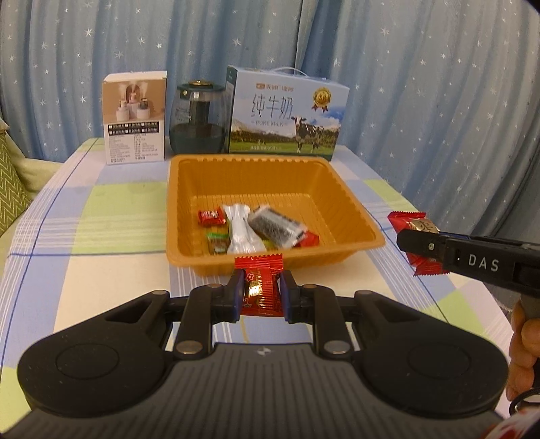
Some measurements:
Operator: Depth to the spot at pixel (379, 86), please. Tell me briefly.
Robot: 0.690 metres from the camera.
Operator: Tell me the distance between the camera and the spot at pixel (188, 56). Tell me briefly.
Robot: 0.651 metres or so.
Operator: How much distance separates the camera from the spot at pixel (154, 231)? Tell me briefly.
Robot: That's 0.345 metres.
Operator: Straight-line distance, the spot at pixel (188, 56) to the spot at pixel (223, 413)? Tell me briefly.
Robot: Straight line: 0.838 metres.
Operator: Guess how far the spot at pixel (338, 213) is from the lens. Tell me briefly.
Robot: About 0.396 metres from the camera.
